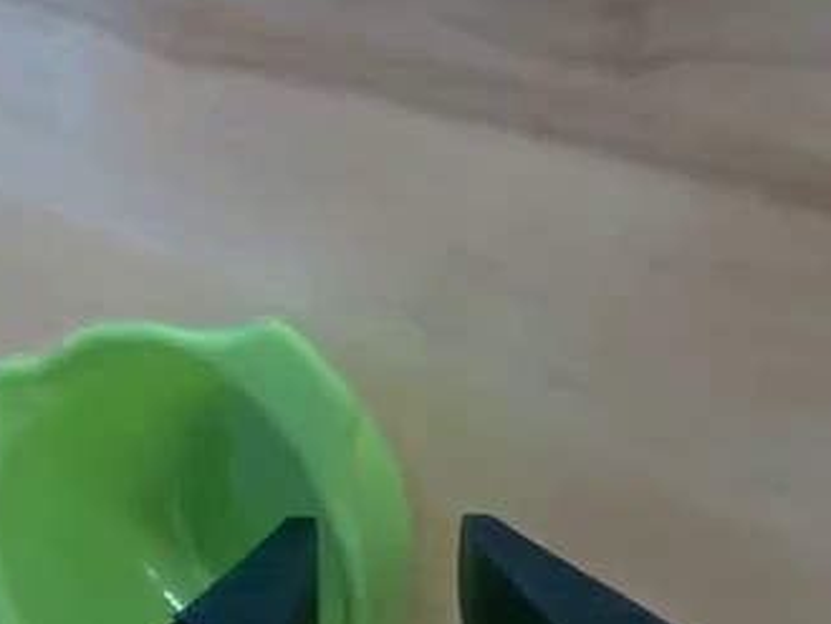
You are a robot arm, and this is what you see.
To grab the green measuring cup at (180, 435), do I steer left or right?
left

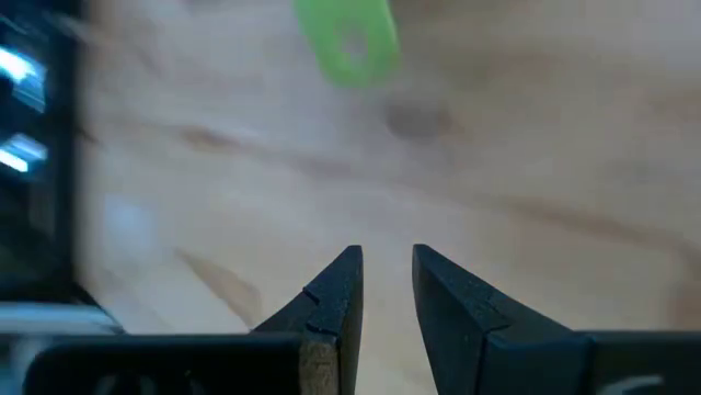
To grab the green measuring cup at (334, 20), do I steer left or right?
left

